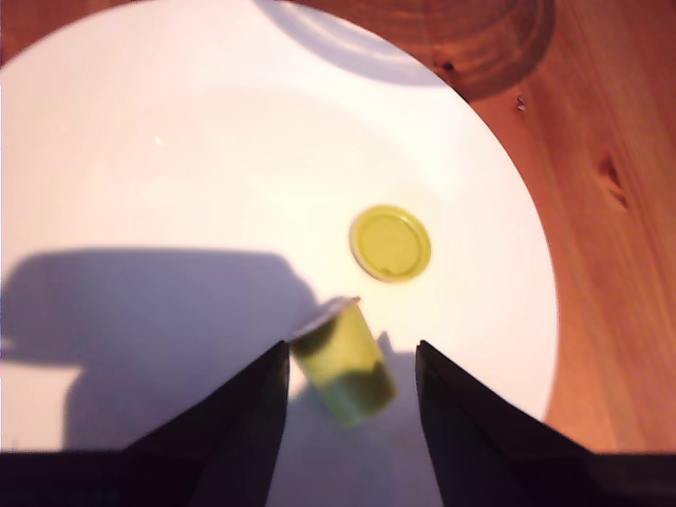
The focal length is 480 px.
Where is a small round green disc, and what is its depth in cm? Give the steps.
Pixel: (391, 245)
Opposite edges: (372, 207), (408, 279)
Apparent size = √((408 - 372)² + (279 - 207)²) = 80 px
Physical size ≈ 3.1 cm
Depth = focal length × physical size / apparent size = 480 × 3.1 / 80 = 18.6 cm
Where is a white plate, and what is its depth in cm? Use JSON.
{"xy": [193, 161], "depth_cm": 17.0}
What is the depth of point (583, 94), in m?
0.261
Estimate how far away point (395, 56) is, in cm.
20.2
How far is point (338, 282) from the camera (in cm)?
17.2
